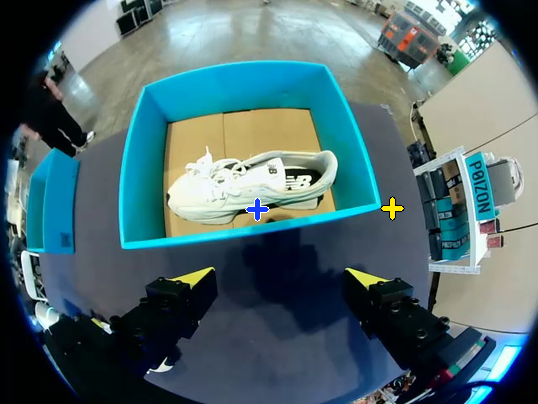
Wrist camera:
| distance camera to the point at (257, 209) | 34 cm |
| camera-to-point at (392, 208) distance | 39 cm |
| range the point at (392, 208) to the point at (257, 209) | 33 cm |
